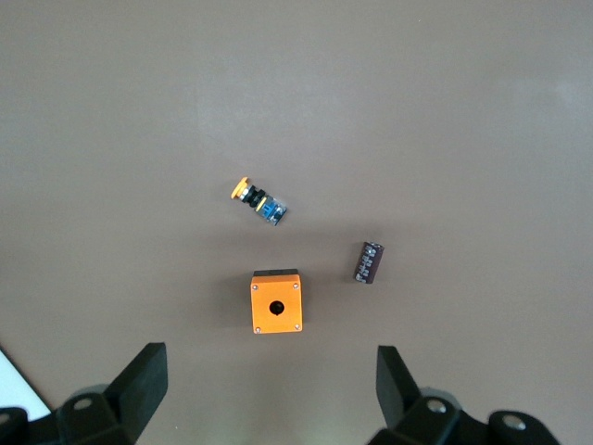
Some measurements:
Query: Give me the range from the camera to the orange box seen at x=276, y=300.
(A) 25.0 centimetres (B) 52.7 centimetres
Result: B
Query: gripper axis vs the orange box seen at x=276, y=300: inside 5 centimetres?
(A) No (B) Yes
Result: A
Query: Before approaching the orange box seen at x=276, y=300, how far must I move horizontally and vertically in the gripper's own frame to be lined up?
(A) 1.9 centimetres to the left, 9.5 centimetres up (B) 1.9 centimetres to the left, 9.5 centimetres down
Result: B
